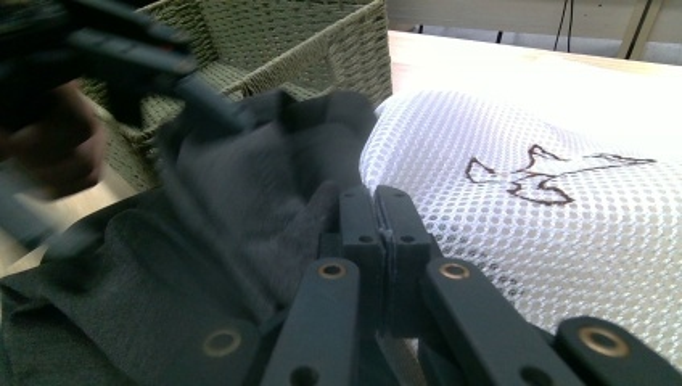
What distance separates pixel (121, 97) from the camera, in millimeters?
176mm
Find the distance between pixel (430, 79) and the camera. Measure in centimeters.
42cm
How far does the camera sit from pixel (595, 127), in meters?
0.30m
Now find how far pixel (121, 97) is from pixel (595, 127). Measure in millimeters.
354mm
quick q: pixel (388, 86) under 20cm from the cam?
no
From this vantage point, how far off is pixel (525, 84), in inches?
14in
